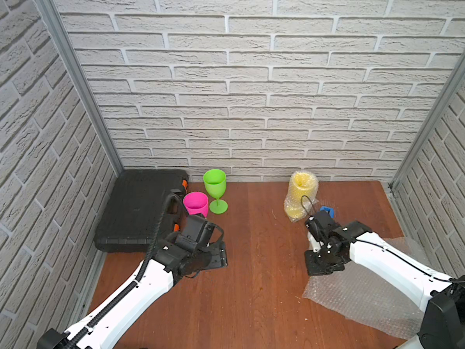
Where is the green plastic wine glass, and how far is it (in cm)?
(215, 180), 104.3 cm
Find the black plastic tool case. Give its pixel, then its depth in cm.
(142, 211), 103.9 cm
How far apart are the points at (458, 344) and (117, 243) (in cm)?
92.8
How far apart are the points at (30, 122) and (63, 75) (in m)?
0.23
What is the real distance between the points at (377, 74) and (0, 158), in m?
1.05
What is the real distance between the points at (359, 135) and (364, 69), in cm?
25.8
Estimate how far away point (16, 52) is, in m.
0.66
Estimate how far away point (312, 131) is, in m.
1.08
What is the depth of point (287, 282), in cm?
94.3
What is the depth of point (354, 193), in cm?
121.6
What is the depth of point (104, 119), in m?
1.02
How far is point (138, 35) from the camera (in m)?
0.82
